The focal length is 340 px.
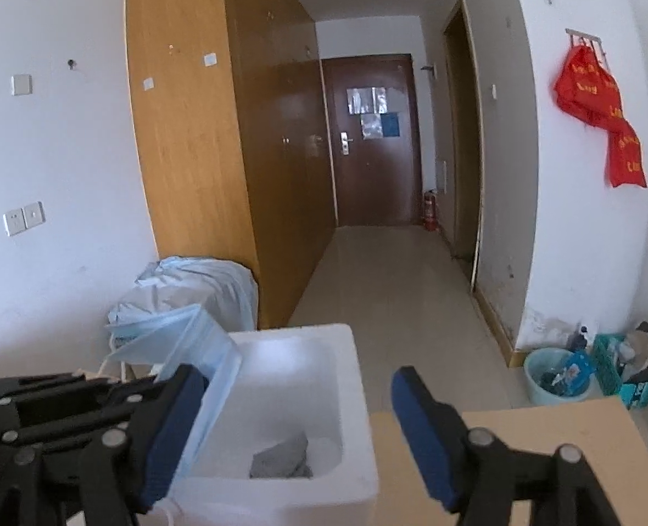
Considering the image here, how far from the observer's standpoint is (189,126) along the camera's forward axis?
1.392 metres

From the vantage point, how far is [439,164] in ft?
10.833

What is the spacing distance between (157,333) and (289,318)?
1938 mm

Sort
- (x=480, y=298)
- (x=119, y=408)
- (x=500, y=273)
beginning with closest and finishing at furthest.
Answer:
(x=119, y=408) < (x=500, y=273) < (x=480, y=298)

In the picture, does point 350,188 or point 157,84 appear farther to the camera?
point 350,188

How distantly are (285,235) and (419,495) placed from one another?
181.1cm

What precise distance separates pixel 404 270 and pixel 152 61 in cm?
228.4

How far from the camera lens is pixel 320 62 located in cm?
332.4

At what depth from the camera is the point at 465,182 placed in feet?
8.317

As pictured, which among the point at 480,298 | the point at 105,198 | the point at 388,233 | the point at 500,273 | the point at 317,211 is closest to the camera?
the point at 105,198

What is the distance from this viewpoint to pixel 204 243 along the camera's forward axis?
5.260ft

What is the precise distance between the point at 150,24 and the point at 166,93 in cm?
42.6

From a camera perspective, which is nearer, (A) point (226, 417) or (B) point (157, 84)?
(A) point (226, 417)

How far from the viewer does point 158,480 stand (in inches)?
2.37

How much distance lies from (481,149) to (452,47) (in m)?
1.044

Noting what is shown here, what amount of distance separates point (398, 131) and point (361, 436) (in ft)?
12.335

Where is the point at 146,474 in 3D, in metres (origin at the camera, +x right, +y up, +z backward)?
(-0.039, -0.047, -0.057)

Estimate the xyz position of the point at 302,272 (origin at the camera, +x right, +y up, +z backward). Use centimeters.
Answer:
(-15.1, -7.1, -241.7)

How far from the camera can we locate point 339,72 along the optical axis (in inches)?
131.74

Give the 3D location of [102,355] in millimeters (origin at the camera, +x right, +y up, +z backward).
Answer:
(-968, -400, -1209)

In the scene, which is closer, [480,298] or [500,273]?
[500,273]

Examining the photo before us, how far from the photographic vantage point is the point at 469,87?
7.282 feet

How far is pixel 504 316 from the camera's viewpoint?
157.2cm
